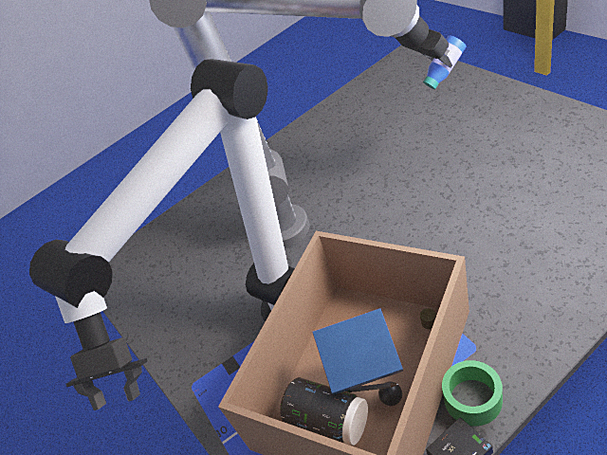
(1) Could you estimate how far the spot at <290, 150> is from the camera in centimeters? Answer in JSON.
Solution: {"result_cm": 168.4}
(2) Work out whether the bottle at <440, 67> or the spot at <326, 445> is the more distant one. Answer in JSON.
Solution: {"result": "bottle at <440, 67>"}
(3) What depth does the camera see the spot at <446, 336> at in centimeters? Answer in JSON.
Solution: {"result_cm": 102.6}
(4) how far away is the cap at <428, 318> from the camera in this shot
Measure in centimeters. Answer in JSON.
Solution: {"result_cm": 115.5}
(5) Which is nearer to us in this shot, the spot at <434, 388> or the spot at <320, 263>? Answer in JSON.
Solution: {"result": "spot at <434, 388>"}
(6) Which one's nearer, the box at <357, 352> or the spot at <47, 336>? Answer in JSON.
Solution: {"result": "box at <357, 352>"}
